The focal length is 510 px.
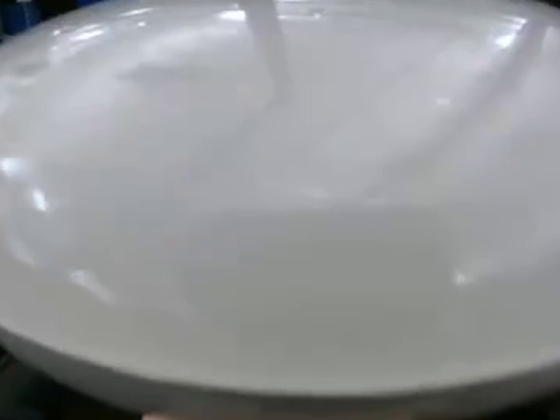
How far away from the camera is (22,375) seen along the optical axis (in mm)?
61

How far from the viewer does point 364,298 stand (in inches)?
2.06

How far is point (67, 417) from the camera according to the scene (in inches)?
2.15

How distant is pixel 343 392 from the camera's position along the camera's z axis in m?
0.047

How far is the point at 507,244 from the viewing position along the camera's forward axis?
2.34 inches

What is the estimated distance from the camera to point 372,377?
49 mm

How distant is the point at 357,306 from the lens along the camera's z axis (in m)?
0.052

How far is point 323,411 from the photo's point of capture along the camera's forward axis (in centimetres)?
4.8
